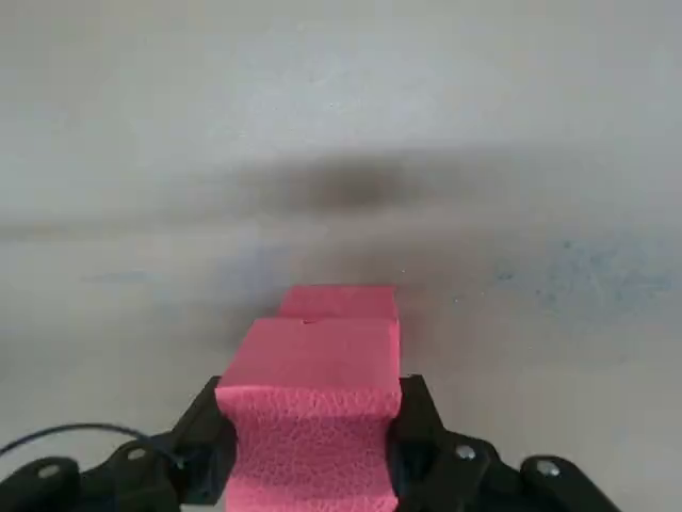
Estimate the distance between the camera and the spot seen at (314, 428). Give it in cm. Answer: 11.9 cm.
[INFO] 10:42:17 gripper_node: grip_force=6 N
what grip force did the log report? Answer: The log reported a grip force of 6 N.
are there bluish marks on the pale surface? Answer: Yes, there are faint blue specks on the right side.
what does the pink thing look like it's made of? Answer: Some kind of foam.
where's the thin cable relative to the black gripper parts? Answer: It runs in from the left edge to the black part on the left.
